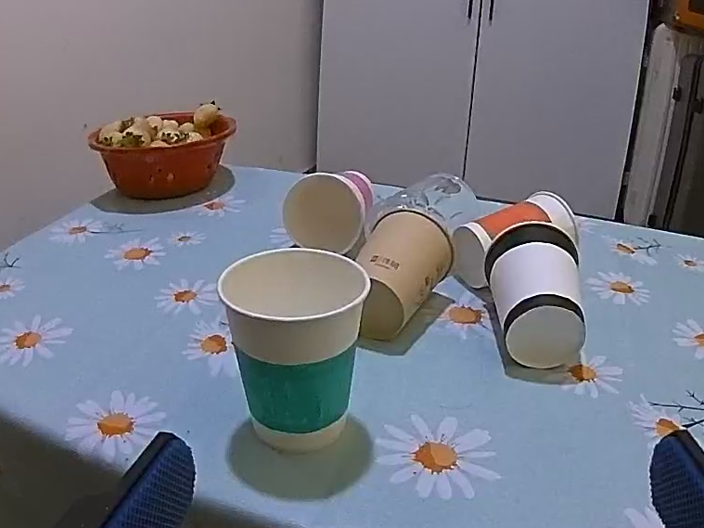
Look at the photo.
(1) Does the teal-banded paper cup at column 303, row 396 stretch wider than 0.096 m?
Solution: no
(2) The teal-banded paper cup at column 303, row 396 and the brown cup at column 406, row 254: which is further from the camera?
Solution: the brown cup
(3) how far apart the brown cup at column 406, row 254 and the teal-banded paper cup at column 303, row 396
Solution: roughly 0.153 m
